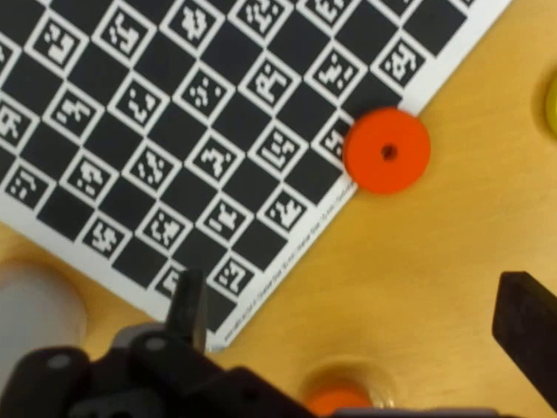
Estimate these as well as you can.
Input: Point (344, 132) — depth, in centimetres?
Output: 23.9
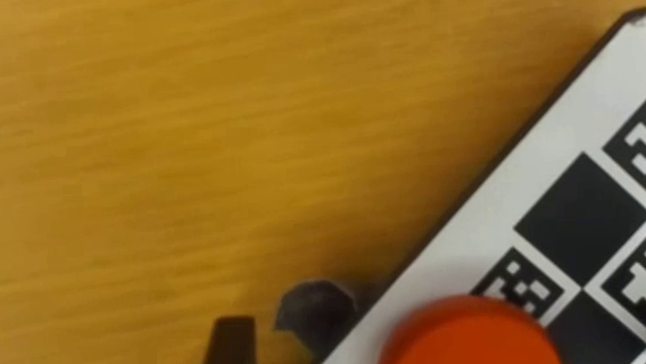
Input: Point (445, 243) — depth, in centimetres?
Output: 16.2
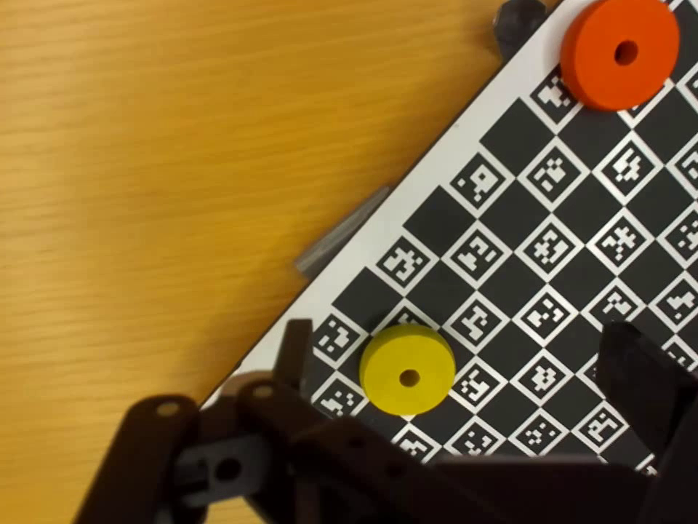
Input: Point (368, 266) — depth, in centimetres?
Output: 19.9
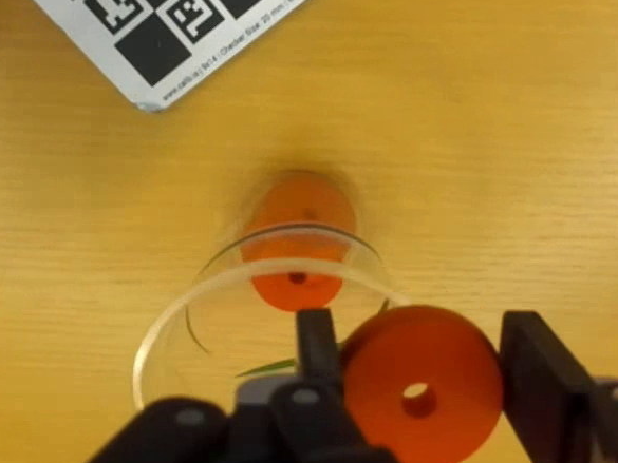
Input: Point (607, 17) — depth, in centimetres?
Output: 28.2
